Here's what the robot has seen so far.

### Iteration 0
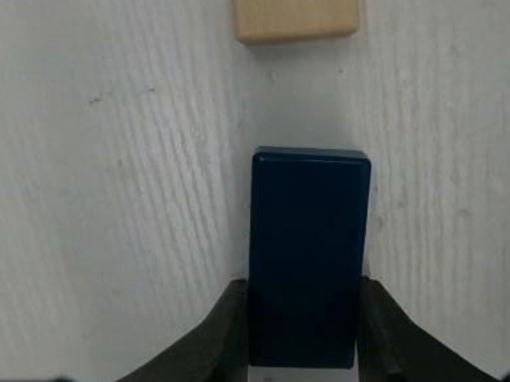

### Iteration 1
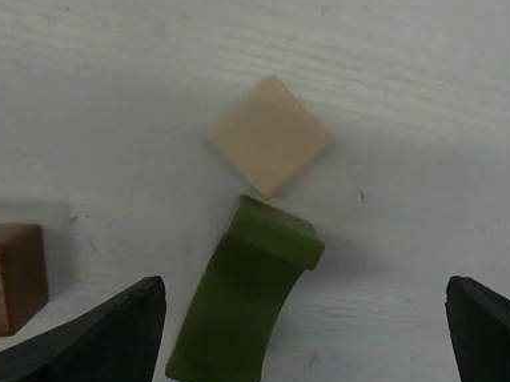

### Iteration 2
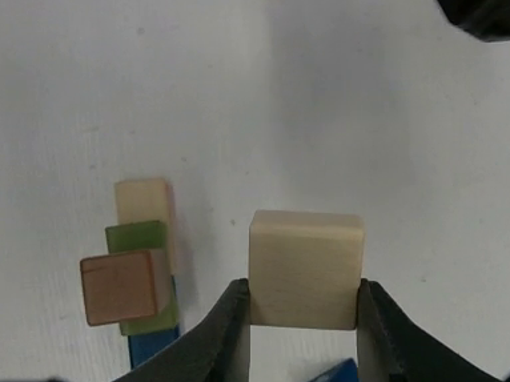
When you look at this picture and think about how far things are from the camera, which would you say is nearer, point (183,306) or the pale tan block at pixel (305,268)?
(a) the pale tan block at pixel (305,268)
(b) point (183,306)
a

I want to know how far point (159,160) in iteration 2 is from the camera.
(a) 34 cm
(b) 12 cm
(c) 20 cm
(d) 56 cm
a

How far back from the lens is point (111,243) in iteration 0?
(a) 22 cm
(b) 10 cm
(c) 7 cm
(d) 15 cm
d

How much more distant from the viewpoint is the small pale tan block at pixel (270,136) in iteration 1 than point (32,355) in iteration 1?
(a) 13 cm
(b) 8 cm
b

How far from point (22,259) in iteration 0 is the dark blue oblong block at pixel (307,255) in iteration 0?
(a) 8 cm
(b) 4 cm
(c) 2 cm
a

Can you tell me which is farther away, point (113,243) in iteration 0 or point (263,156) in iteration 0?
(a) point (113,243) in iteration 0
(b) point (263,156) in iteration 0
a

